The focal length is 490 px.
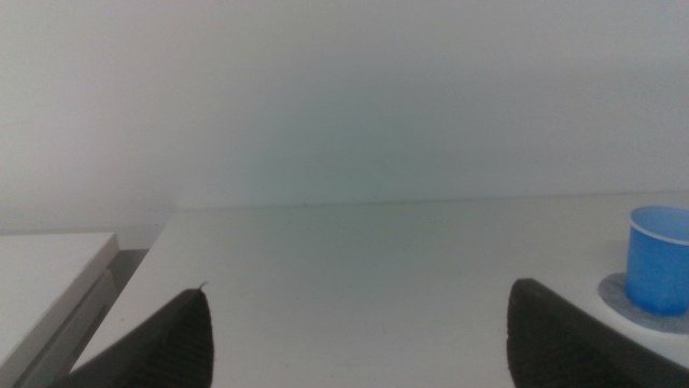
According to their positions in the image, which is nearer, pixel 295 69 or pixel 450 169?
pixel 295 69

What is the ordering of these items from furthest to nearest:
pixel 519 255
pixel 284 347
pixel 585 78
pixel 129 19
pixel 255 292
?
pixel 585 78, pixel 129 19, pixel 519 255, pixel 255 292, pixel 284 347

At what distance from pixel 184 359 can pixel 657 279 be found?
1.358 ft

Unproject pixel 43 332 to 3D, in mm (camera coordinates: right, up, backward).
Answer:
(-274, -122, -437)

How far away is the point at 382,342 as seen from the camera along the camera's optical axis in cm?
40.1

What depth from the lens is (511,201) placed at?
644 mm

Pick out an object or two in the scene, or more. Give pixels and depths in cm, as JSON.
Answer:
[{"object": "mat", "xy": [622, 291], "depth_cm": 44.4}]

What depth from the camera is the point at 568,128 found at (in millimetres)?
620

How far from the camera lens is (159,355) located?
90 mm

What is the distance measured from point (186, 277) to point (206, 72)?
0.24 meters

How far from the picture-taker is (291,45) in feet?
1.87

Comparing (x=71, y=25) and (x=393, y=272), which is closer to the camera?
(x=393, y=272)

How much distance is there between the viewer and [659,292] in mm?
402

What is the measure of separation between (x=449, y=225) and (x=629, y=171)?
0.868 feet

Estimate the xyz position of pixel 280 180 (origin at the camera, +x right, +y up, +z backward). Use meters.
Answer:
(-0.092, 0.021, -0.643)

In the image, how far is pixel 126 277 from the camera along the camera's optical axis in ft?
1.96

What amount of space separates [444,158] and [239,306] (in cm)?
32.6

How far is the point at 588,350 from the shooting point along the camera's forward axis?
0.08 metres
